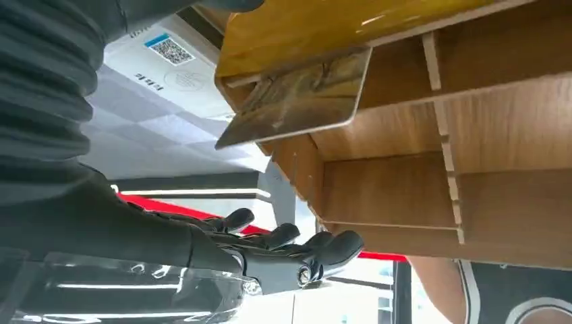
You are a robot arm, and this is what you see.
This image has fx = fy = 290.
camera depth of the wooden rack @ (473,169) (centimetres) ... 20
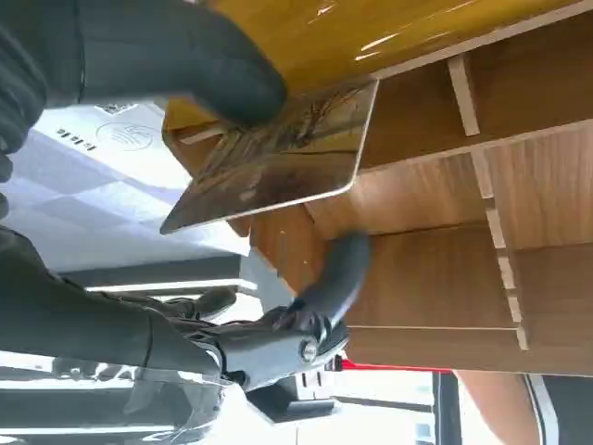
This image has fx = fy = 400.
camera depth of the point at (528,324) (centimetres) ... 19
